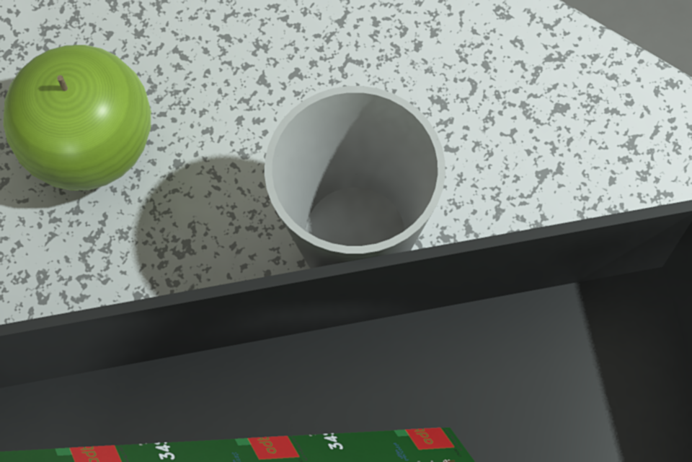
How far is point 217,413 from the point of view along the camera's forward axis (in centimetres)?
60.9

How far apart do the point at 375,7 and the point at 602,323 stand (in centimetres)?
18.6

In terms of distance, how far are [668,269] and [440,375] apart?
0.111 metres

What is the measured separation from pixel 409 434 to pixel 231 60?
0.699 feet

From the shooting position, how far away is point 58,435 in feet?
1.990

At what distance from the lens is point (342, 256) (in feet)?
1.836

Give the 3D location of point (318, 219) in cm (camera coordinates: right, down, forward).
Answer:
(-1.3, -0.5, 63.8)

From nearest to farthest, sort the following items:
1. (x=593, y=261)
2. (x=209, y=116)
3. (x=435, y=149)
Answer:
(x=435, y=149) < (x=593, y=261) < (x=209, y=116)

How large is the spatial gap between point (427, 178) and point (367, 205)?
0.206 feet

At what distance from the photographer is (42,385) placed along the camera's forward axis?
61.4cm

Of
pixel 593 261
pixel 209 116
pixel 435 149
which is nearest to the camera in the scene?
pixel 435 149

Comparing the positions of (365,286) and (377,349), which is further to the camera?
(377,349)

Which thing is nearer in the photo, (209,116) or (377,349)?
(377,349)

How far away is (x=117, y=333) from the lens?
1.878ft

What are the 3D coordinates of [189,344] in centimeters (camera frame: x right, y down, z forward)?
(-6.7, 4.9, 60.6)

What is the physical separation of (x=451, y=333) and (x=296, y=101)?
133 mm

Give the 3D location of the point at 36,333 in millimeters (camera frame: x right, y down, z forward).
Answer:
(-121, 40, 552)

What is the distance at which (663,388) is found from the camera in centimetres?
61.2

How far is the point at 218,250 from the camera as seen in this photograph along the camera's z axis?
63.8 cm

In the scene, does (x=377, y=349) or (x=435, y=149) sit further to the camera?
(x=377, y=349)

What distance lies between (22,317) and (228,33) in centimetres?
16.5

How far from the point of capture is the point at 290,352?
2.028 ft

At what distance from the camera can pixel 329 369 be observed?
0.616 m
